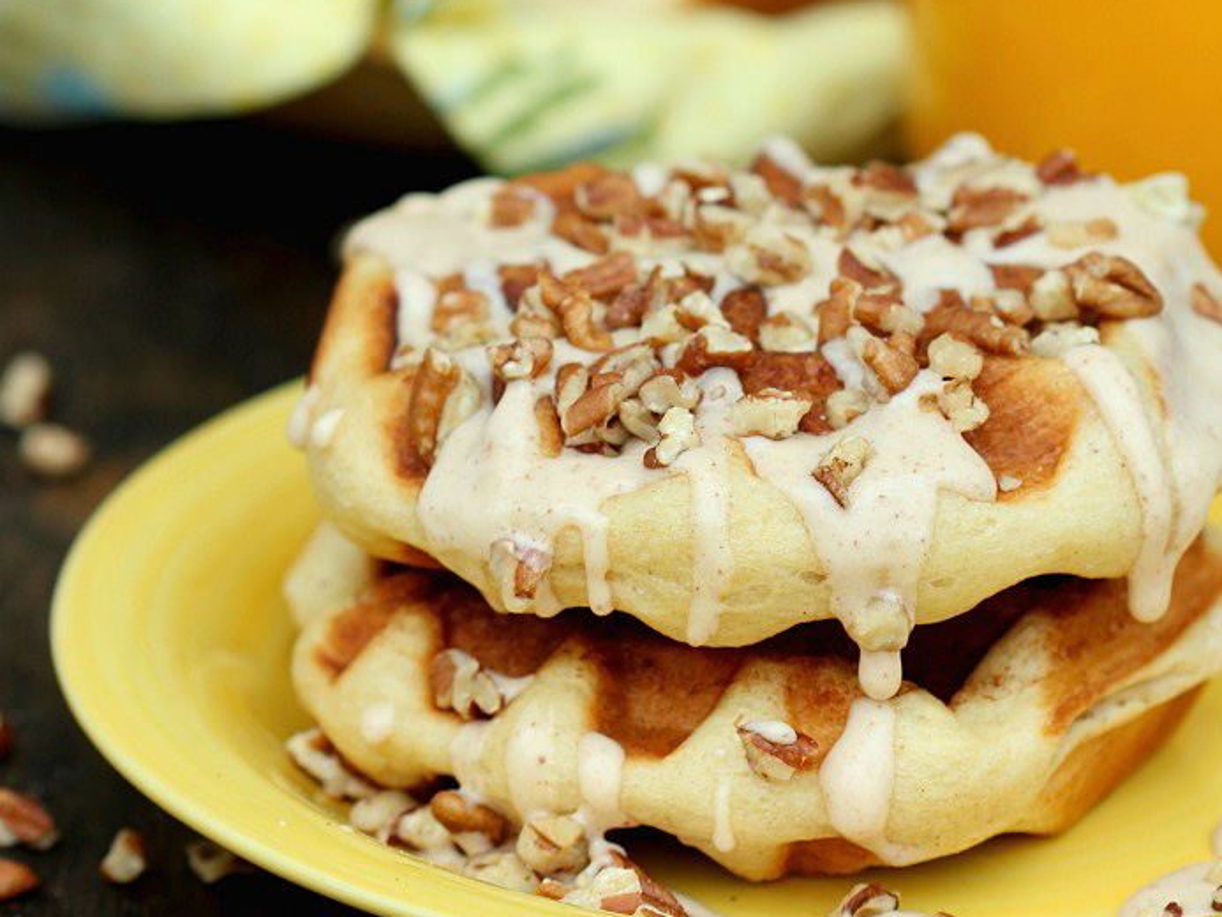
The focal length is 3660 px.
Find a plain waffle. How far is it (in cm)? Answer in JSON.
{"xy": [757, 709], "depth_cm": 39.7}
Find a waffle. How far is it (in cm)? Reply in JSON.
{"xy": [783, 392], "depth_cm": 39.7}
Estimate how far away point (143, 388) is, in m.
0.563
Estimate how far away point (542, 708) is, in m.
0.401
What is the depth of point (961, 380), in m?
0.399
